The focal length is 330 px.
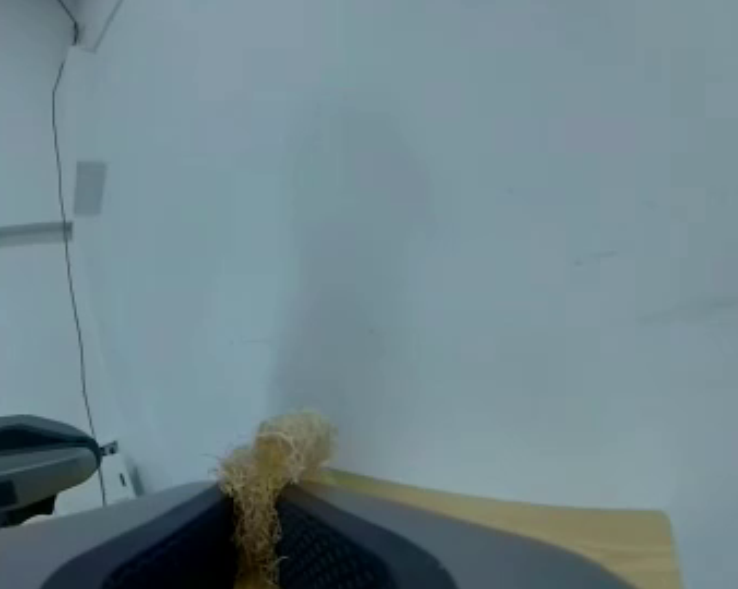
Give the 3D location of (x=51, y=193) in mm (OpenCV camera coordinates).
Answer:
(-981, -366, 714)

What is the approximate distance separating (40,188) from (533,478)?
1.404 m

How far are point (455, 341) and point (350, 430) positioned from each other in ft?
0.752

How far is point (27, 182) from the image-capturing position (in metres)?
0.647

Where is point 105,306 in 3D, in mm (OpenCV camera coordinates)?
(-843, 27, 839)

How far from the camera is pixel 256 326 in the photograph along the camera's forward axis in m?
0.577

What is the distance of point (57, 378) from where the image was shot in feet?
2.271

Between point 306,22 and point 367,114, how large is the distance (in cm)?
19.6

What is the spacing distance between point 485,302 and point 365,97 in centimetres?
30.6

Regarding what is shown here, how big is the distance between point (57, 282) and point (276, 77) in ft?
3.032

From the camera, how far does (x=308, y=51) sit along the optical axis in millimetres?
445

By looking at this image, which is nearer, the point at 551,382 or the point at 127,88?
the point at 551,382

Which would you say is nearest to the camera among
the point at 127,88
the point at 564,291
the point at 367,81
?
the point at 564,291

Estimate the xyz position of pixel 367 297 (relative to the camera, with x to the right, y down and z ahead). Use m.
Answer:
(-0.001, 0.004, 0.476)

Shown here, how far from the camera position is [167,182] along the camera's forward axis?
639mm

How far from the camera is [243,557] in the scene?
0.082 m

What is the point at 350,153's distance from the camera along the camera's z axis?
0.452 metres

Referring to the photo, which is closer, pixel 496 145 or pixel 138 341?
pixel 496 145

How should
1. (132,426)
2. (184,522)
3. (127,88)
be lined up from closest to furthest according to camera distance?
(184,522) → (127,88) → (132,426)

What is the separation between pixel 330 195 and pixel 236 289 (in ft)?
0.850

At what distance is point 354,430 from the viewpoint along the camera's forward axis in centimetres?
51.5

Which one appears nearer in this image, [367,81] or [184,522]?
[184,522]

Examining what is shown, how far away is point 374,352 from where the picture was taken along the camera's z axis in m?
0.485
